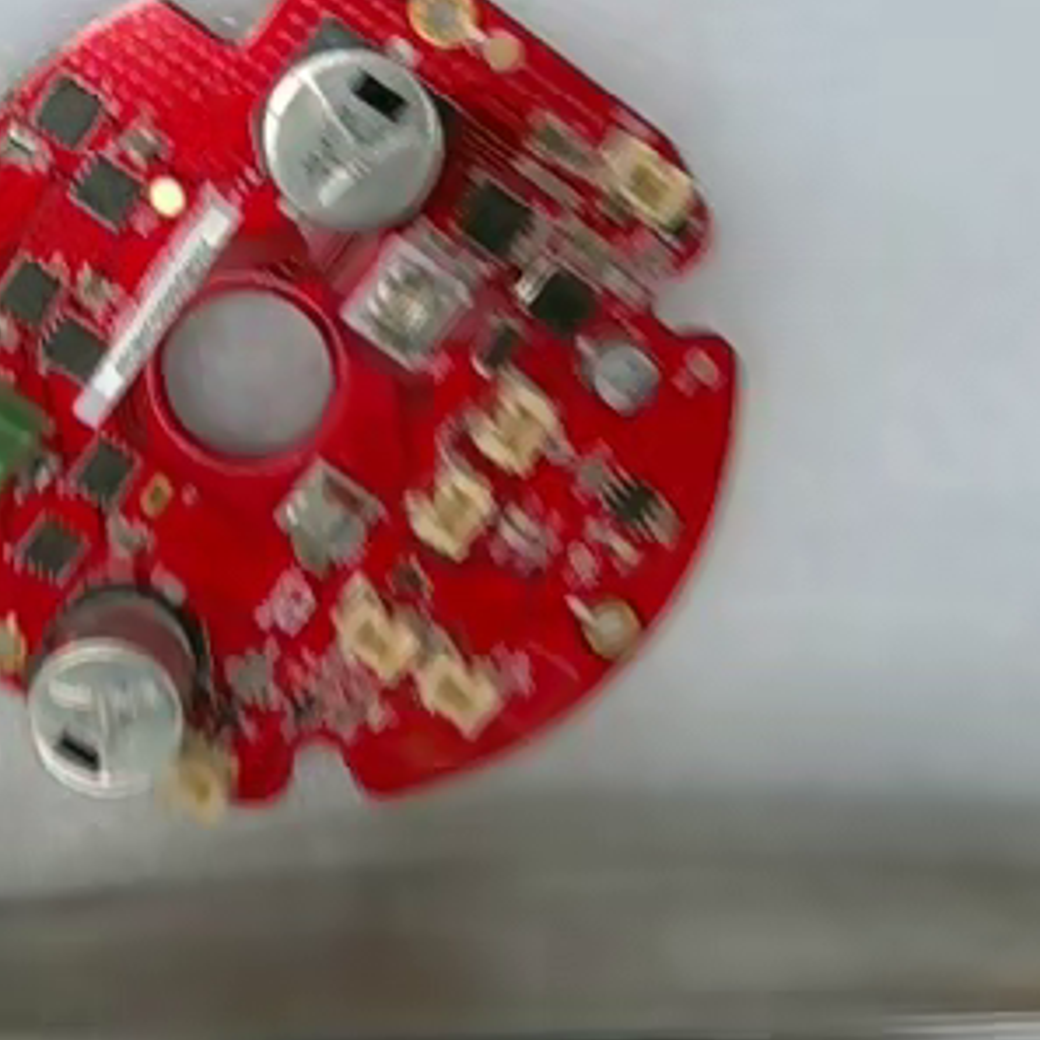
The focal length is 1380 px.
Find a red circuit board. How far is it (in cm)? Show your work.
Pixel: (572, 562)
Opposite edges: (192, 620), (500, 11)
Size in the image = √((500 − 192)² + (620 − 11)²) = 682 px
Physical size ≈ 7.3 cm
Depth = focal length × physical size ÷ size in the image = 1380 × 7.3 ÷ 682 = 14.8 cm
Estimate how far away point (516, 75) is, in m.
0.14
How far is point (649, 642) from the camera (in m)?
0.17
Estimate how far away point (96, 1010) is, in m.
0.17
